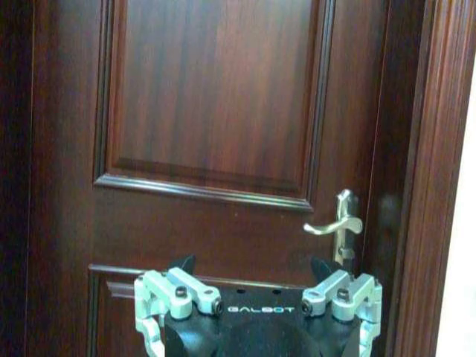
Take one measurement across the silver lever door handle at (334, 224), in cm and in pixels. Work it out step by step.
Actual size ≈ 12.3 cm
Opposite edges: (303, 226), (362, 224)
Size in pixels = √((362 - 303)² + (226 - 224)²) = 59 px
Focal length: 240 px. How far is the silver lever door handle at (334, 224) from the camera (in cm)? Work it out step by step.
Distance = focal length · actual size / size in pixels = 240 · 12.3 / 59 = 50.0 cm
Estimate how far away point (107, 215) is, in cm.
52.7
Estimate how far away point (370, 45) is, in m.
0.53
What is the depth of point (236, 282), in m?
0.54
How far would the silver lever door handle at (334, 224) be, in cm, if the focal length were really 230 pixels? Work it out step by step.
Distance = focal length · actual size / size in pixels = 230 · 12.3 / 59 = 47.9 cm
